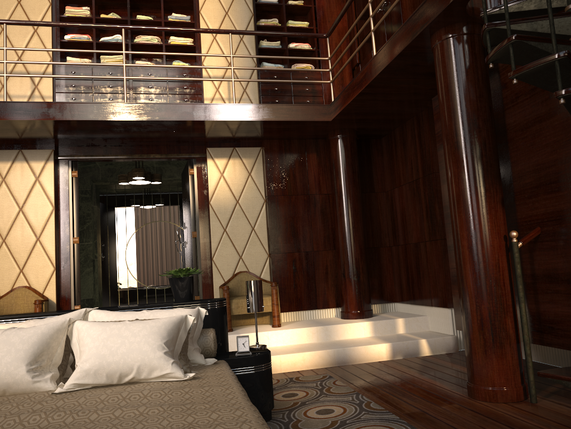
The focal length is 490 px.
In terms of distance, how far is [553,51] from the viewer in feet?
7.19

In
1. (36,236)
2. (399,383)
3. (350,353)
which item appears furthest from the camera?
(36,236)

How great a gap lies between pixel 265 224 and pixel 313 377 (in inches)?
78.8

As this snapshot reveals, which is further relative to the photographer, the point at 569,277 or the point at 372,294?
the point at 372,294

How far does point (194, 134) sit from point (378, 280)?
97.5 inches

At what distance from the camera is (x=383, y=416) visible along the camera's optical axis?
260 cm

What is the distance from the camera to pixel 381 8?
4988mm

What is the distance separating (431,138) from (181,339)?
3.19 m

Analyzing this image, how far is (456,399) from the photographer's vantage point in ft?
9.39

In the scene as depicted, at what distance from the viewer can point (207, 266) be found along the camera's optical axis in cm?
521

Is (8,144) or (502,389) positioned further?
(8,144)

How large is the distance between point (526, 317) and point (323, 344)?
77.8 inches

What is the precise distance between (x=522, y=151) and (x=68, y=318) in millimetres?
2605

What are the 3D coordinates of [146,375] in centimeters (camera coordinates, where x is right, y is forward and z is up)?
(-57, 202, -66)

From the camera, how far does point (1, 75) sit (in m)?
4.20

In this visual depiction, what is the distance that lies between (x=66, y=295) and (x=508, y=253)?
4.03 m

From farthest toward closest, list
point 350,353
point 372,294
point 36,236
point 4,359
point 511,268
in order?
1. point 372,294
2. point 36,236
3. point 350,353
4. point 511,268
5. point 4,359

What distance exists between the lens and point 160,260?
683 cm

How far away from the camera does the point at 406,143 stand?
4994 millimetres

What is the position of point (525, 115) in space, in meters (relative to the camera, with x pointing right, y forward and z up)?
(1.40, 2.89, 0.57)

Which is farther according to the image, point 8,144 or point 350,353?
point 8,144

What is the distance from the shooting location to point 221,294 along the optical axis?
4632 mm

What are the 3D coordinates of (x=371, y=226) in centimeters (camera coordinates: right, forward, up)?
(95, 543, -13)
